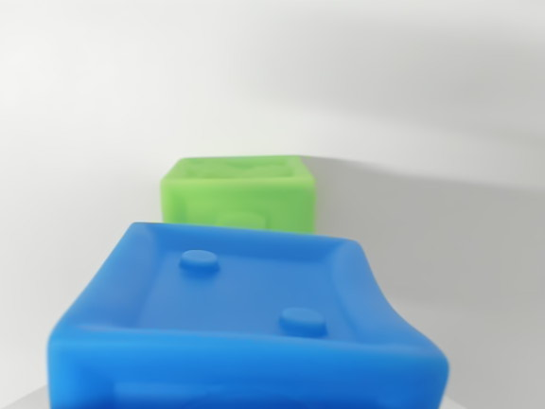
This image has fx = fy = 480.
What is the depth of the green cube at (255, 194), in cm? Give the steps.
Physical span ≈ 5.3 cm
Opposite edges: (161, 194), (314, 194)
Apparent span = 314 - 161 = 153 px
Distance = focal length · physical span / apparent span = 480 · 5.3 / 153 = 16.6 cm
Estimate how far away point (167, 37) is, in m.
0.197
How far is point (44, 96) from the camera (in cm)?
20.3
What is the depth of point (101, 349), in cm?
6.7
